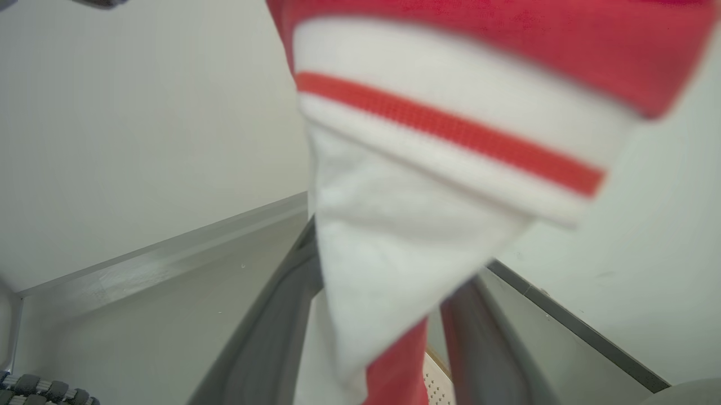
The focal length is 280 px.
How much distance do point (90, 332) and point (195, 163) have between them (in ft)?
1.57

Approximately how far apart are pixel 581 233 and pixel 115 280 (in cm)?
116.6

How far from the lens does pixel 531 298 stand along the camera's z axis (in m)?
0.79

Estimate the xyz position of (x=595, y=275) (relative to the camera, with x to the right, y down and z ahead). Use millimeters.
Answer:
(547, 125, 640)

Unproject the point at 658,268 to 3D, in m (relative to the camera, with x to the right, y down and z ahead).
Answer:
(0.604, 0.095, 0.541)

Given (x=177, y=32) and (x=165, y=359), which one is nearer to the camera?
(x=177, y=32)

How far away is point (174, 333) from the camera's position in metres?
0.65

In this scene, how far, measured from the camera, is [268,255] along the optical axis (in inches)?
34.29

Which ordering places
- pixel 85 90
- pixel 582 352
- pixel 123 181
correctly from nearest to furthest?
1. pixel 85 90
2. pixel 123 181
3. pixel 582 352

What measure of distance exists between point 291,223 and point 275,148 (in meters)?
0.26

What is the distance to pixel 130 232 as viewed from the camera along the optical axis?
65.8 centimetres

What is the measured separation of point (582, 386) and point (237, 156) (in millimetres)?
1026

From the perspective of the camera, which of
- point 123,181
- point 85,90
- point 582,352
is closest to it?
point 85,90

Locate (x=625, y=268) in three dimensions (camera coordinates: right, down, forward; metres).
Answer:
(0.573, 0.101, 0.588)

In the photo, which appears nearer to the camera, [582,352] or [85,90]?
[85,90]

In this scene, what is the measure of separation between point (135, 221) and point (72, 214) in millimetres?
117

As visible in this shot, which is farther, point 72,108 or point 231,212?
point 231,212

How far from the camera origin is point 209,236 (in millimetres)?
752

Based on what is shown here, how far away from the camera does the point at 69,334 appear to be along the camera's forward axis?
0.60 metres

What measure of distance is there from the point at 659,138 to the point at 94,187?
1.13 meters

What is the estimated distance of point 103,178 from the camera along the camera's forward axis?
57.0 cm

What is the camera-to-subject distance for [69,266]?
24.36 inches

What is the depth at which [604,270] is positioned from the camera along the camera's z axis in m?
0.62
